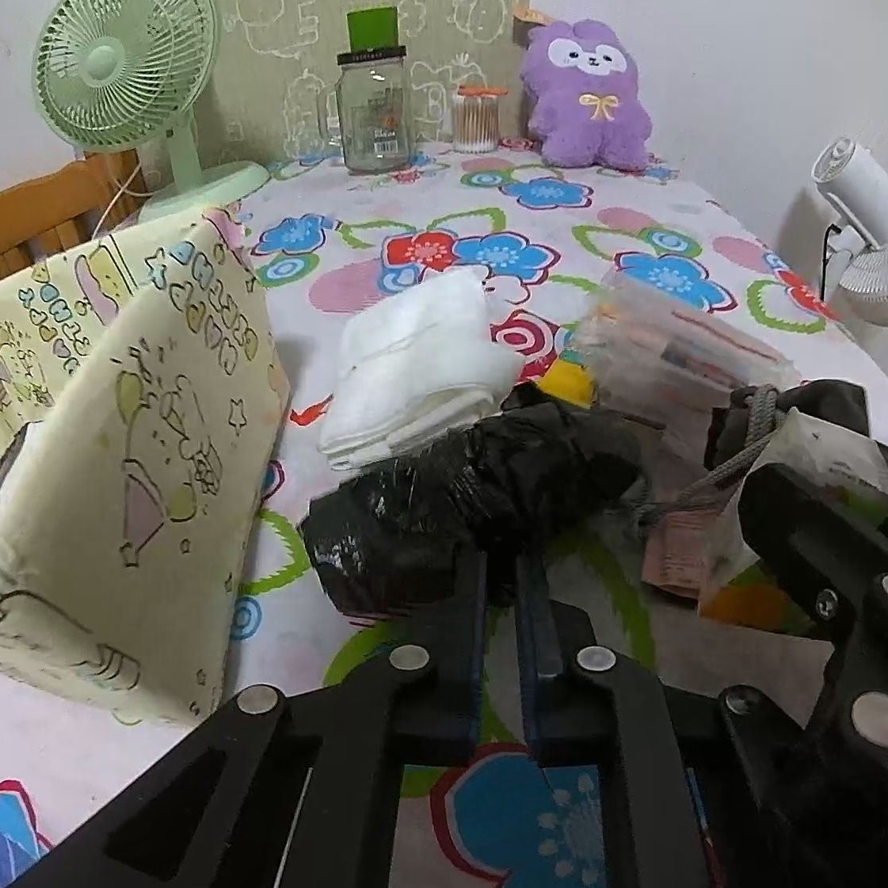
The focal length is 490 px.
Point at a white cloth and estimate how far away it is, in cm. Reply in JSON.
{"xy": [420, 367], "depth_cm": 17.0}
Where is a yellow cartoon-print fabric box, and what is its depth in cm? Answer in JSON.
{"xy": [94, 585], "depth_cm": 7.2}
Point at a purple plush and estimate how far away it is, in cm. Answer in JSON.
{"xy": [578, 74], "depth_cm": 41.0}
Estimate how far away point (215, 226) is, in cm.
13.6
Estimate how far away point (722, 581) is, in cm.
10.4
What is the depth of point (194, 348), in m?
0.123
